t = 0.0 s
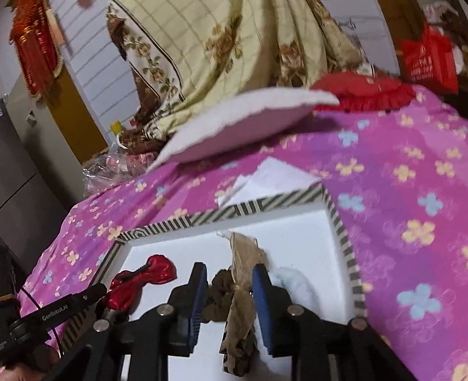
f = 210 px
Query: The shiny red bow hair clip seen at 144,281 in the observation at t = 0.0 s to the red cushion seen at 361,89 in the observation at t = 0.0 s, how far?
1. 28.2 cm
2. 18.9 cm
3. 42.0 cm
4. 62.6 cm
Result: 4.
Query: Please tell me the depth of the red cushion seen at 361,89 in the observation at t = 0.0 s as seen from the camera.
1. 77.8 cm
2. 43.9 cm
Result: 2.
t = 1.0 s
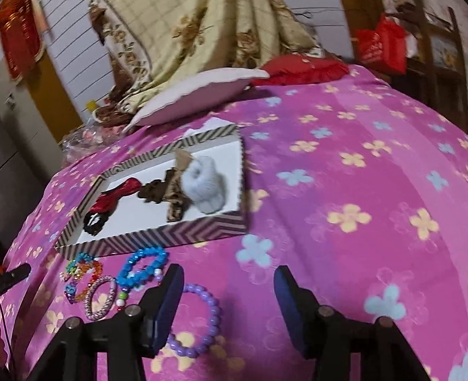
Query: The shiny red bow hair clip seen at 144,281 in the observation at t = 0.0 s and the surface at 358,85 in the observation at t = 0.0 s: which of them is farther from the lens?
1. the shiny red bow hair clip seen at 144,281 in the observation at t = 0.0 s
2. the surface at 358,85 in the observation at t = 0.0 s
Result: 2.
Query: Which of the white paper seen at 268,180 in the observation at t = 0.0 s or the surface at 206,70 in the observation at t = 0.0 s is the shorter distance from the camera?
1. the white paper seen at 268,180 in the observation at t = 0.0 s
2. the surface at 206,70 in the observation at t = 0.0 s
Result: 1.
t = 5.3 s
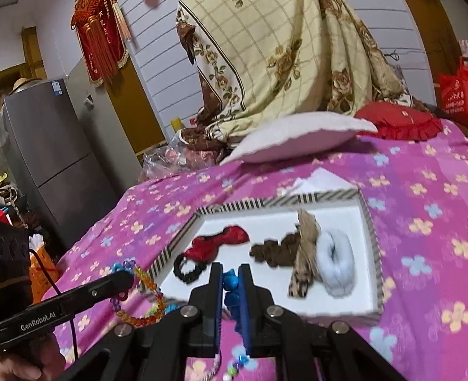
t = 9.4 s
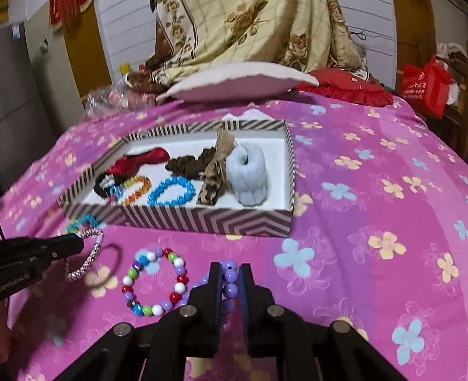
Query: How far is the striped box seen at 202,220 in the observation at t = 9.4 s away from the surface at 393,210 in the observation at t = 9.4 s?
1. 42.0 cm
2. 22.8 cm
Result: 2.
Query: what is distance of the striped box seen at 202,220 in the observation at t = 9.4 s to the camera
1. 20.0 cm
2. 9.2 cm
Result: 1.
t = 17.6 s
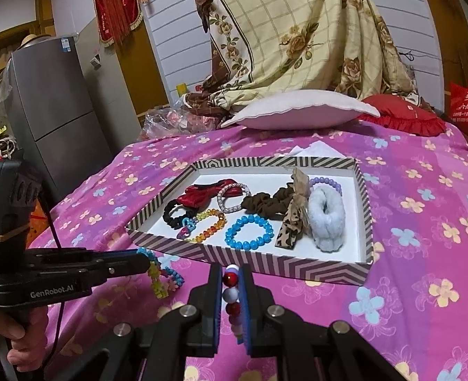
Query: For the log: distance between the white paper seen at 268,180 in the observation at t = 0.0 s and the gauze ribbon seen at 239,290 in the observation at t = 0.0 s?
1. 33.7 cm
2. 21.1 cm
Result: 2.
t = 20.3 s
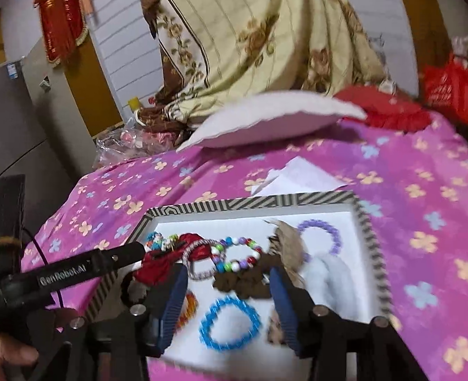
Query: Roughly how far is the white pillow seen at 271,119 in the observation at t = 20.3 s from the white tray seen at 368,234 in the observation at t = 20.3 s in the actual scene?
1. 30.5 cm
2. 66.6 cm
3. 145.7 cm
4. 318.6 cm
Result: 1.
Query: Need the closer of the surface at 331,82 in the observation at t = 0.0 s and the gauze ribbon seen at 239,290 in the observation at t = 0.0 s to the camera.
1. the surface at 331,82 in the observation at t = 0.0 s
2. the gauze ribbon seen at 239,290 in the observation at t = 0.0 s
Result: 2.
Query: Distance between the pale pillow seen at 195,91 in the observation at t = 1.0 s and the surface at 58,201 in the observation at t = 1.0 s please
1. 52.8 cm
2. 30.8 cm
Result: 1.
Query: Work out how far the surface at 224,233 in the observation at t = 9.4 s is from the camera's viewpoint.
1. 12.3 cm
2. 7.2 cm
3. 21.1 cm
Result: 3.
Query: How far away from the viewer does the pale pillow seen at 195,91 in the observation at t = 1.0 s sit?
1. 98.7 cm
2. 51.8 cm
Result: 2.
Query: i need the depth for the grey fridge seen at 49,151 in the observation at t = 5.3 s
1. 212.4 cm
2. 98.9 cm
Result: 2.
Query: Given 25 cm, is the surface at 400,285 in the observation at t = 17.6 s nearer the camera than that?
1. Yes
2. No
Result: 1.
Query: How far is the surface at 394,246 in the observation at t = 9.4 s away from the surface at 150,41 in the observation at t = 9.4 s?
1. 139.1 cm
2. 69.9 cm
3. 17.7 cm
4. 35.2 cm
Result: 1.
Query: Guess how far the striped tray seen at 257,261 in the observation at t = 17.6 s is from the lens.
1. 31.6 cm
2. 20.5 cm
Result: 2.
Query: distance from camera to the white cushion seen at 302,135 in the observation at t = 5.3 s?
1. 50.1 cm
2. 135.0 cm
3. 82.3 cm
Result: 1.
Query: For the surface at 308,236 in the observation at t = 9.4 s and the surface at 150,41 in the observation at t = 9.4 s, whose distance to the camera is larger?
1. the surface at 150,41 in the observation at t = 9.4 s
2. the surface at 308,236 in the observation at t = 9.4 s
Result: 1.
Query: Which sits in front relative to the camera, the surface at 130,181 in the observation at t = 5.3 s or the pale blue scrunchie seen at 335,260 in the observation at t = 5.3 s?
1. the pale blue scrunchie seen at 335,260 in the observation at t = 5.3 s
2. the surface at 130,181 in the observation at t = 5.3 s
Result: 1.
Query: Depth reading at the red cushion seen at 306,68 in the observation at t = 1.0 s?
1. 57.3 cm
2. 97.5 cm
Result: 1.
